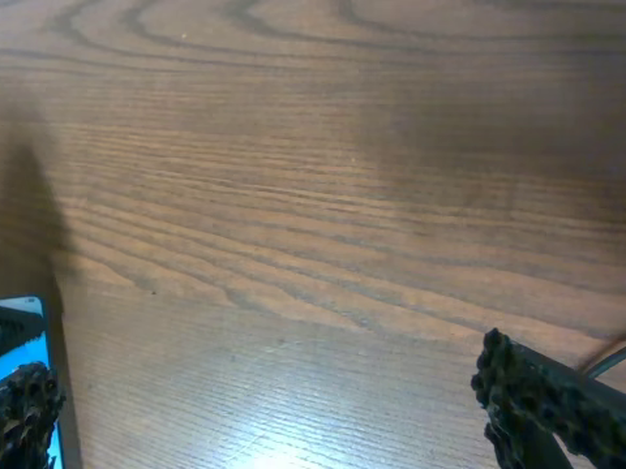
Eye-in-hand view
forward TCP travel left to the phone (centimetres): 19.1
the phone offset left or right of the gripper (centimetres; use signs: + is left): +17.3
